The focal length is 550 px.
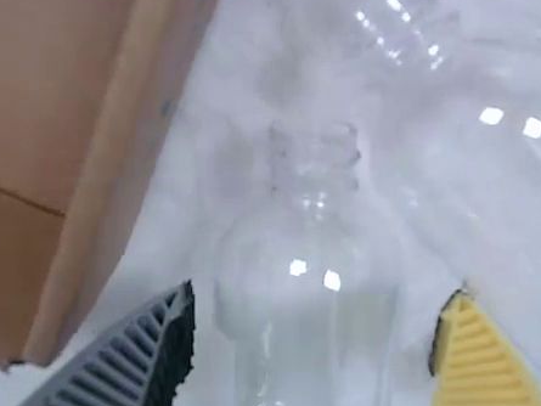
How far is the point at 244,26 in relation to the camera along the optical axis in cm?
12.6

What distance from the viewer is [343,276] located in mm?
143

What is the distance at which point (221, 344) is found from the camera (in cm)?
15.2

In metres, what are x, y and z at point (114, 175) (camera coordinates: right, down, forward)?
(-0.024, -0.004, 0.082)

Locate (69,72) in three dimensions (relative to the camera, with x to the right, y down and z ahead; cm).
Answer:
(-4.8, -3.2, 13.1)

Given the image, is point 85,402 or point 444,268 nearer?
point 85,402

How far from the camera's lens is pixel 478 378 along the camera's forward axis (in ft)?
0.327

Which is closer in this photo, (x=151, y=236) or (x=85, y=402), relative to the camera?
(x=85, y=402)

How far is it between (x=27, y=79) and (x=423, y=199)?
0.333 ft

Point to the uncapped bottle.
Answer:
[306, 350]

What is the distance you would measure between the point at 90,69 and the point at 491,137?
0.095m

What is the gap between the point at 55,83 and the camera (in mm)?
132

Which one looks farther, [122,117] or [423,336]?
[423,336]

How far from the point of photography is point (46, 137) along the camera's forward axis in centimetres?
13.7

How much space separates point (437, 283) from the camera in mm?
144

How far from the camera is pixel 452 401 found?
96 millimetres

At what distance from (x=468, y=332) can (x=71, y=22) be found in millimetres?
111

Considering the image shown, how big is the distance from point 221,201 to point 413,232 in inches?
1.93
